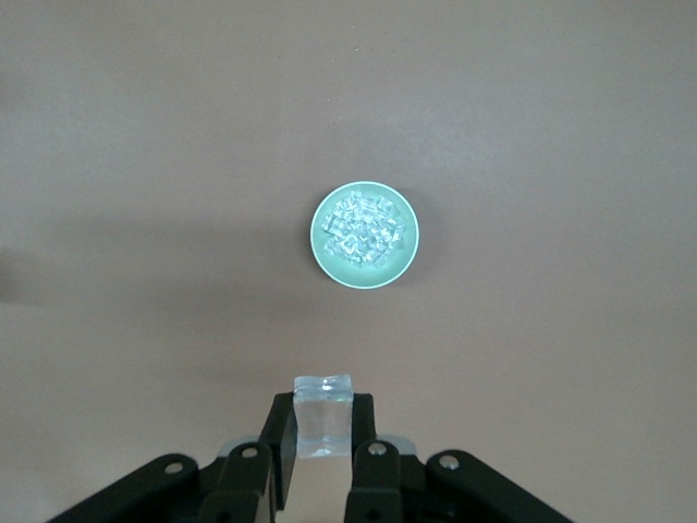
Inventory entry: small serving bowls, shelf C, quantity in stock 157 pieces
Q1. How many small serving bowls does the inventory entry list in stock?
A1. The entry lists 157 pieces in stock.

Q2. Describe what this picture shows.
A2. A black gripper holds a clear block near a small mint green bowl filled with clear, ice-like pieces on a plain greyish-beige surface.

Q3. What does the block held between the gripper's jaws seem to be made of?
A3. Clear ice or clear plastic

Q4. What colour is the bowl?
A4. Pale mint green

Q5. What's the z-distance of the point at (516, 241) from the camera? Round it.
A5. 57 centimeters.

